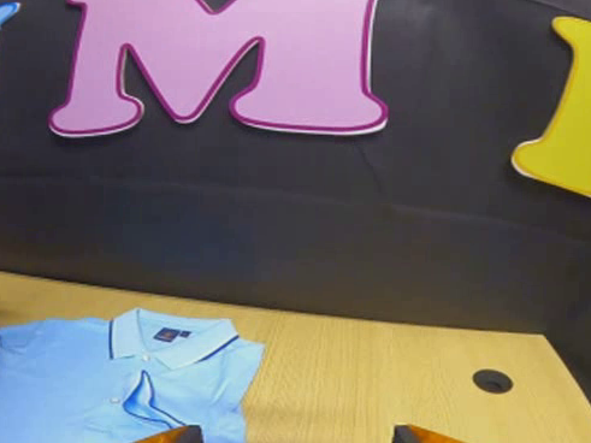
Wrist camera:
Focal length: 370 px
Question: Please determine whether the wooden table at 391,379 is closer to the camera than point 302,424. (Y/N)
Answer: N.

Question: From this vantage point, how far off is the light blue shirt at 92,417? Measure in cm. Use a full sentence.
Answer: In this image, the depth of the light blue shirt at 92,417 is roughly 29.0 cm.

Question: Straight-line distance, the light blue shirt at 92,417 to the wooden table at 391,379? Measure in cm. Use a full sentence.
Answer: The 3D distance between the light blue shirt at 92,417 and the wooden table at 391,379 comes to 36.6 cm.

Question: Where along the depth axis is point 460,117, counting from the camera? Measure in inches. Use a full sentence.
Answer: The z-distance from the camera to point 460,117 is 12.8 in.

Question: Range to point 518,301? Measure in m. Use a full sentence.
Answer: Point 518,301 sits 0.461 m from the camera.

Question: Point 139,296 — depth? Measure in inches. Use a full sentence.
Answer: The camera is separated from point 139,296 by 21.9 in.

